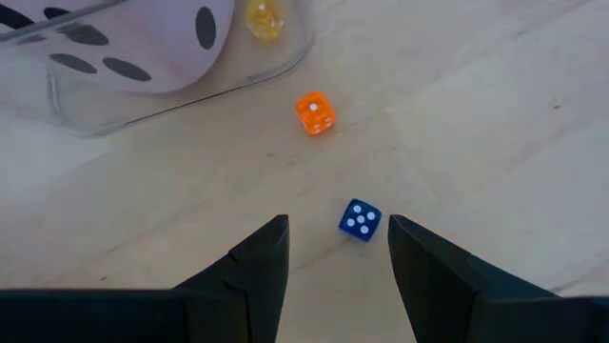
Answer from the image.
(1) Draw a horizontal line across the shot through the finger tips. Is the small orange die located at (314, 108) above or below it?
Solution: The small orange die located at (314, 108) appears above the finger tips in the shot.
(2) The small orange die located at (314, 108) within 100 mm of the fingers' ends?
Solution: yes
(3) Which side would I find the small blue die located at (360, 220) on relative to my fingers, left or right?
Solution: Relative to the end effector, the small blue die located at (360, 220) falls on the right.
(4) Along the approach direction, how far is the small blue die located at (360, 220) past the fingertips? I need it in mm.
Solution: Along the tool axis, the small blue die located at (360, 220) sits beyond the tool tip by 15 mm.
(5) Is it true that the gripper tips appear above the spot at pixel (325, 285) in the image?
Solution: Yes.
